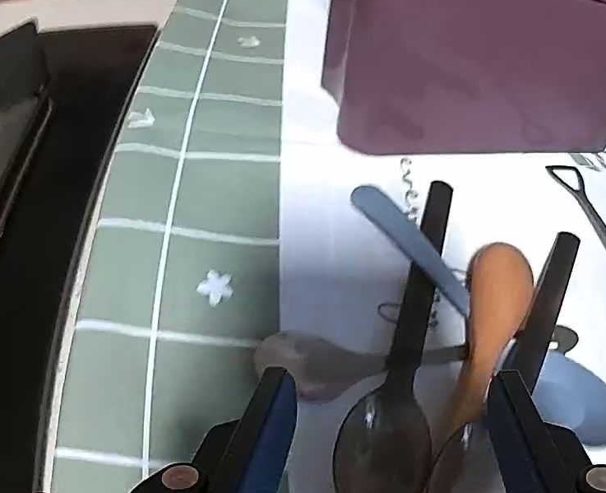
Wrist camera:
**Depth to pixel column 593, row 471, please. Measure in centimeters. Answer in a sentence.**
That's 6.8 centimeters.

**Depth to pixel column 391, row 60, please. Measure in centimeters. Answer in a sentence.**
That's 21.1 centimeters.

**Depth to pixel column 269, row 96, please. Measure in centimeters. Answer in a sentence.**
That's 27.9 centimeters.

